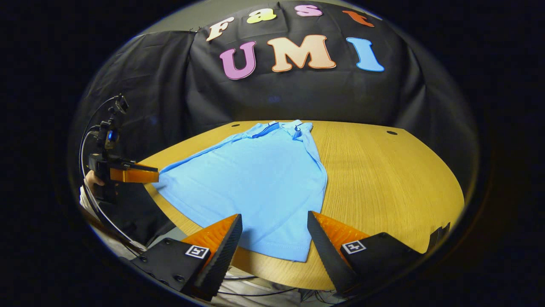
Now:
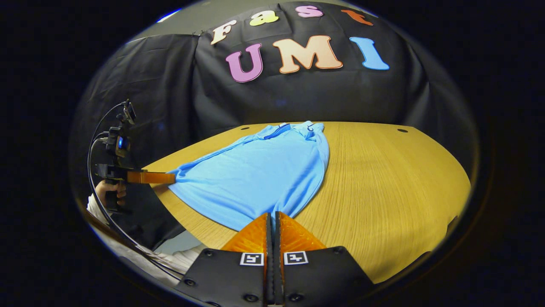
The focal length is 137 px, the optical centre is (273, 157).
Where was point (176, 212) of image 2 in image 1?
[166, 208]
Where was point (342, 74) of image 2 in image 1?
[335, 74]
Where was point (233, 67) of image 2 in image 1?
[227, 64]
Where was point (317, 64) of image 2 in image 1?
[310, 63]
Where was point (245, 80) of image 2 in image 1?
[237, 78]
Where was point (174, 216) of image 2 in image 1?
[165, 212]
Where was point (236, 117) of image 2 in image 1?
[228, 114]
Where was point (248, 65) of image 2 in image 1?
[241, 62]
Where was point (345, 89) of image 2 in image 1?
[337, 89]
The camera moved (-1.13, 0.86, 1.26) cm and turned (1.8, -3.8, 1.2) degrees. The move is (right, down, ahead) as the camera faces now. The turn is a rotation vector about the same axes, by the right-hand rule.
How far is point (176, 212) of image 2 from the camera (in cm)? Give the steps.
Same point in image 1: (166, 208)
Lens distortion: too large to triangulate
Estimated depth ≈ 18.0 cm
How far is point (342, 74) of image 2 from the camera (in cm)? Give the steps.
Same point in image 1: (335, 74)
Lens distortion: too large to triangulate
Estimated depth ≈ 51.6 cm
